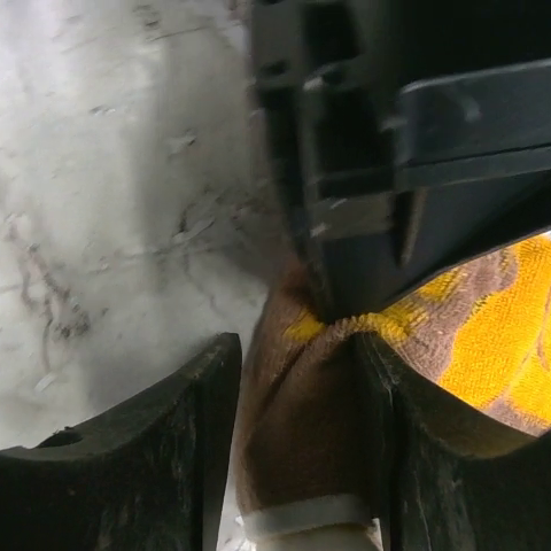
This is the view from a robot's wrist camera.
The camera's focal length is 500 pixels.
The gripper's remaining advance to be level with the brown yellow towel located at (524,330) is 1.8 centimeters.
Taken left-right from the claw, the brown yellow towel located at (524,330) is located 8.1 centimeters to the right.
